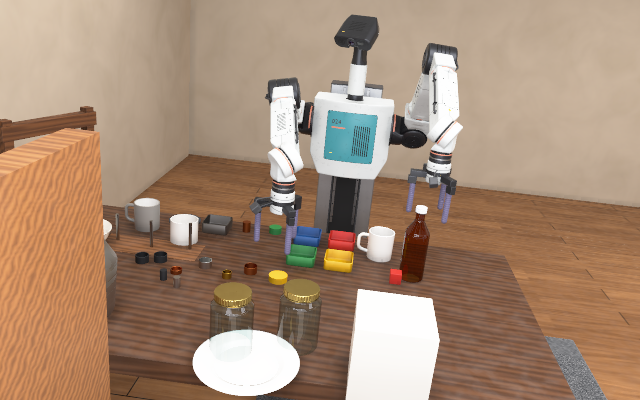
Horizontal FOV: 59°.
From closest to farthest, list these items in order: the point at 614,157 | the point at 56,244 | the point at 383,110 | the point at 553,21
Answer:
the point at 56,244
the point at 383,110
the point at 553,21
the point at 614,157

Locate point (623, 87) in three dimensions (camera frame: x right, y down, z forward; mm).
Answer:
(2637, -977, 4868)

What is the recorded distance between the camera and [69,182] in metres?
0.881

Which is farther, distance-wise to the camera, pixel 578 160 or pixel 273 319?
pixel 578 160

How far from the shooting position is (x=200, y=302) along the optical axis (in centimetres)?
151.2

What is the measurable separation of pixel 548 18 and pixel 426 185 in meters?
1.756

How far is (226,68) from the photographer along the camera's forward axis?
202.94 inches

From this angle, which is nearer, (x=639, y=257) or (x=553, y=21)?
(x=639, y=257)

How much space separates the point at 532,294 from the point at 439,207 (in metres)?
1.948

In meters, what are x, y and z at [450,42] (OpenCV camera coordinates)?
(1.138, -1.374, 4.886)

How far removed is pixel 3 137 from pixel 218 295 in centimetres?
138.8

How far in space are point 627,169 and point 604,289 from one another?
205.6 cm

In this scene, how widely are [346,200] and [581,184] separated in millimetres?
3577

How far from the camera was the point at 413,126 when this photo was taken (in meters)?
2.107

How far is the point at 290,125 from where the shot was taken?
1598mm

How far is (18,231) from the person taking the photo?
0.762 m

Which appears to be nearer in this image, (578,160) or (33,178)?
(33,178)

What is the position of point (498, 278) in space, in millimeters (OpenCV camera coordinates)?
(580, 255, 1819)

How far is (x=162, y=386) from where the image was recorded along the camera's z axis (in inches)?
90.26

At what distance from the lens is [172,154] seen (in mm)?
4955

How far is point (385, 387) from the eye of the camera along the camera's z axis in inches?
46.08

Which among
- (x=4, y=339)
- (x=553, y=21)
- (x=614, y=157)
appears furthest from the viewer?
(x=614, y=157)

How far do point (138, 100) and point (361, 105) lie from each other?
2487mm
